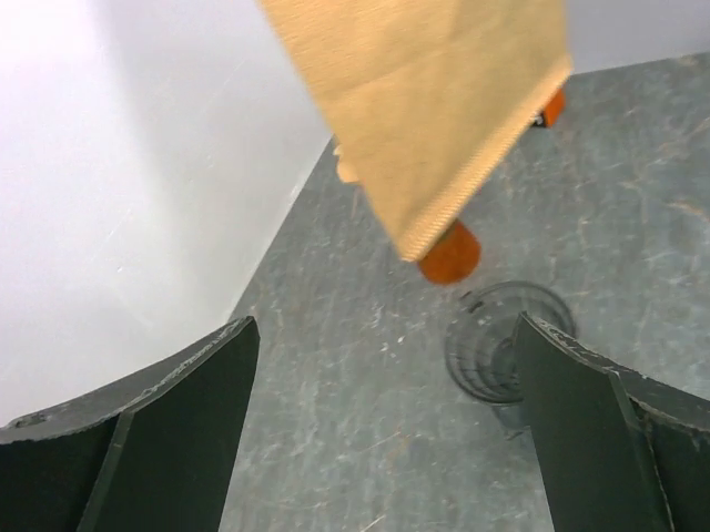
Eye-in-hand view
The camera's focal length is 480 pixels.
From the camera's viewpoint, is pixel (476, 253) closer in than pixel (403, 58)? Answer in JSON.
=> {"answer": false}
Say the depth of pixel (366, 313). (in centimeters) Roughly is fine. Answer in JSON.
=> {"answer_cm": 69}
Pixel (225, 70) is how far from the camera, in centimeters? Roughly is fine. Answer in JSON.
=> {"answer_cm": 83}
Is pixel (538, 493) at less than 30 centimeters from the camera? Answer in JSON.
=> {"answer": false}
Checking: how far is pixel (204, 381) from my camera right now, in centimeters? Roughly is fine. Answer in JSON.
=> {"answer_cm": 11}
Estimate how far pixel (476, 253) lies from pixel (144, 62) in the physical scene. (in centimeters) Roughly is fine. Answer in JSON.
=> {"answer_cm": 56}
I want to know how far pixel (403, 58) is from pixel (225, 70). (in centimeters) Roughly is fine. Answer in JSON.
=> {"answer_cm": 78}
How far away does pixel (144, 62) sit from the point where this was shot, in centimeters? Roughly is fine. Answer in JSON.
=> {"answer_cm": 72}
